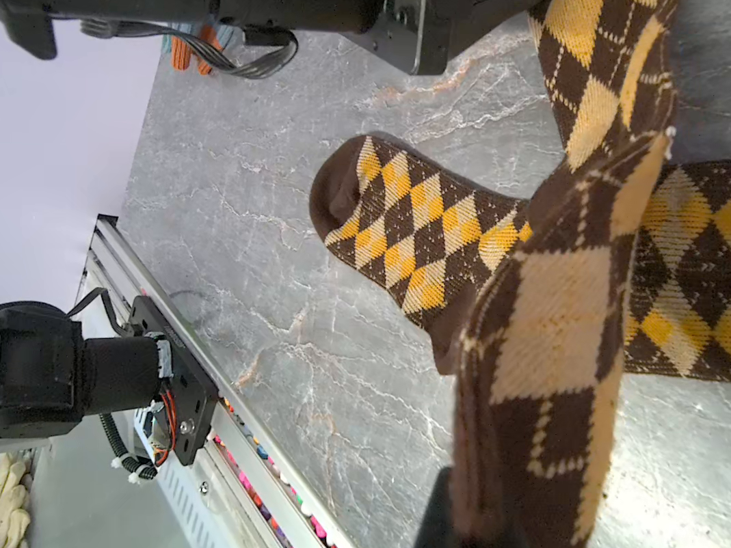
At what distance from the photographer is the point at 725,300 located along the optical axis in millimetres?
145

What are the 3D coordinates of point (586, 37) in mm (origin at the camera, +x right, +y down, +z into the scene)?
(100, -100, 186)

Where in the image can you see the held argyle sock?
(556, 320)

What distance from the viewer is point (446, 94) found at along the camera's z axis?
0.26 meters

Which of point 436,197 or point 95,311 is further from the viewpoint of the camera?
point 95,311

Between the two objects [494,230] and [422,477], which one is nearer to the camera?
[494,230]

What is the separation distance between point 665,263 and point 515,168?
0.09 meters

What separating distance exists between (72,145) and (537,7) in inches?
24.92

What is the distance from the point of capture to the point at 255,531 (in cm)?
37.5

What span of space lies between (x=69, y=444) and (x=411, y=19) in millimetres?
716

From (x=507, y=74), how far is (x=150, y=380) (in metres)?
0.40

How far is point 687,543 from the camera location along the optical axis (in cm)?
15.8

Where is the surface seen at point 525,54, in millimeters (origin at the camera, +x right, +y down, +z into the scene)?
(83, -107, 220)

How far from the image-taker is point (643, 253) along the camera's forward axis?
0.544ft

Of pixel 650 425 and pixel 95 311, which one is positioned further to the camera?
pixel 95 311

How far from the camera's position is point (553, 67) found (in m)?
0.20

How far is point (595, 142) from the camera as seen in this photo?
7.13 inches

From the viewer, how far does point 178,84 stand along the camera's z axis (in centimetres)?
55.5
